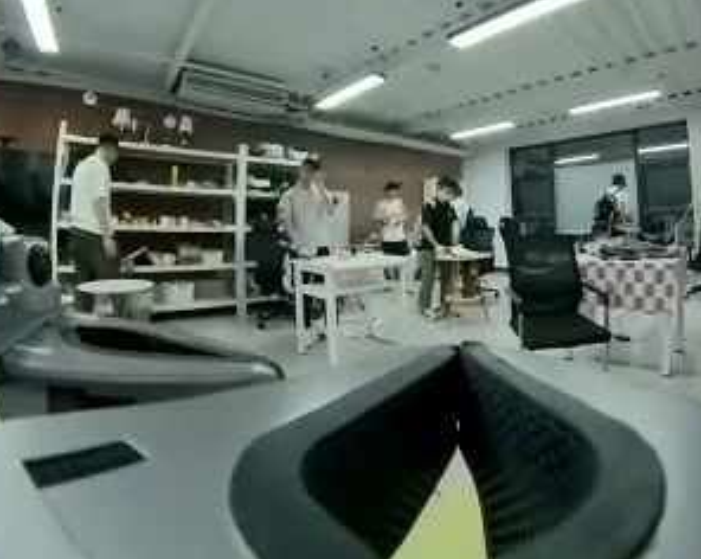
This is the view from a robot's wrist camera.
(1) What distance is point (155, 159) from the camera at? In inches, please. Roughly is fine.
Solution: 159
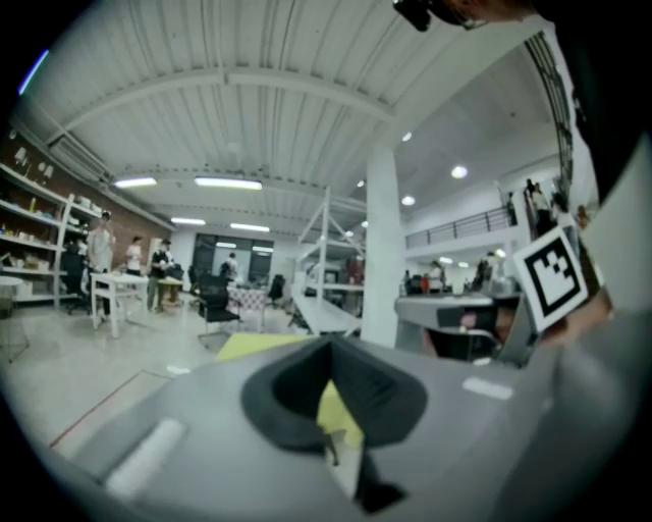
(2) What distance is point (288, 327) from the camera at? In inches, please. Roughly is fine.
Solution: 116
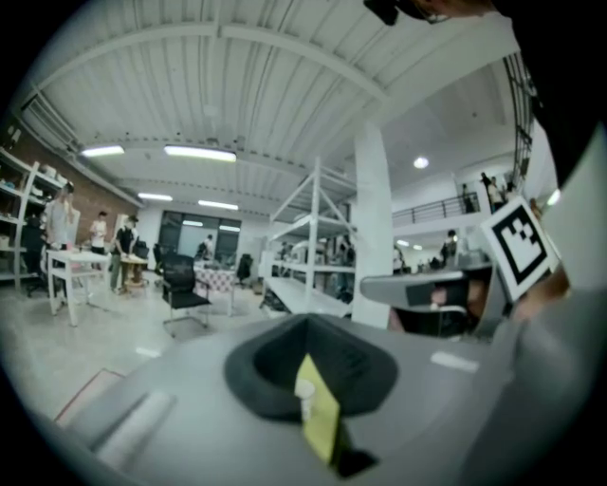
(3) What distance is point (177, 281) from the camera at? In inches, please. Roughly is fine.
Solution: 59
